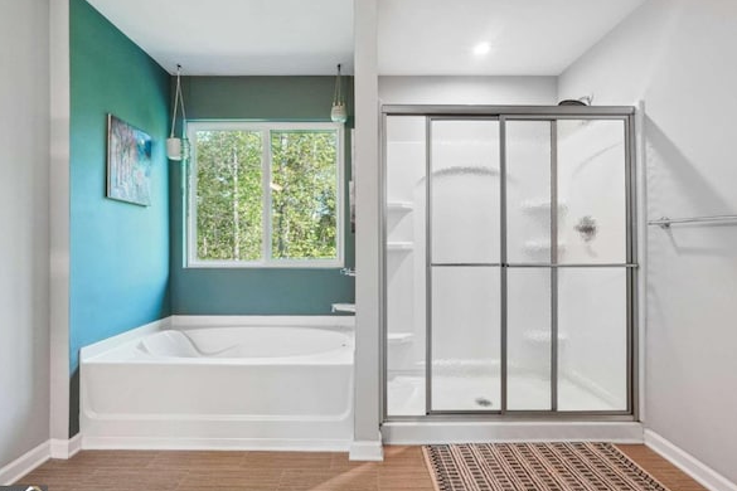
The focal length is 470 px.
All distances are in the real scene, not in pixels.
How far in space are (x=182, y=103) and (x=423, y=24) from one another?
2.07 meters

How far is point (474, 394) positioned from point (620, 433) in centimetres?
82

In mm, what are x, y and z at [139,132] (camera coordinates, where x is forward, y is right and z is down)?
(3257, -1580, -778)

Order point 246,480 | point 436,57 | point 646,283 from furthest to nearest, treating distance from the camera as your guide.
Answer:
point 436,57
point 646,283
point 246,480

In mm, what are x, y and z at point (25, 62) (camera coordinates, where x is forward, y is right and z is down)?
(2296, -1664, -891)

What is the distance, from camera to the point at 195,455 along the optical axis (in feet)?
8.12

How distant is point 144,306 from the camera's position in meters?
3.36

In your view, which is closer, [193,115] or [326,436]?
[326,436]

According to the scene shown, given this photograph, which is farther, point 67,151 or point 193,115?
point 193,115

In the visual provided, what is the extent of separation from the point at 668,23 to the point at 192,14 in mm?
2638

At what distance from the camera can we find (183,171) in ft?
12.6

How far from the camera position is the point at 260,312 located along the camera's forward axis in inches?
150

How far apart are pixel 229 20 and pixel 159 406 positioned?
229cm

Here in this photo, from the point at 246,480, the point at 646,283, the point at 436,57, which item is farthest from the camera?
the point at 436,57

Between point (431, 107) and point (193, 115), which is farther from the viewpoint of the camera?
point (193, 115)

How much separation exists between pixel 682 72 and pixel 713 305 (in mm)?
1141

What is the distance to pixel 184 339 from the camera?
3567 millimetres

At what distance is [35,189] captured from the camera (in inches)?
93.3

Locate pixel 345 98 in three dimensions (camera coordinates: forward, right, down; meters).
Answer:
(3.79, -0.18, -1.18)

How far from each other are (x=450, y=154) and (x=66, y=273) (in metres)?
2.17

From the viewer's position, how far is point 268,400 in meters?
2.53

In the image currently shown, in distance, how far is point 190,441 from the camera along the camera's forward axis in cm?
254

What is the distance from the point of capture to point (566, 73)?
3.67 metres
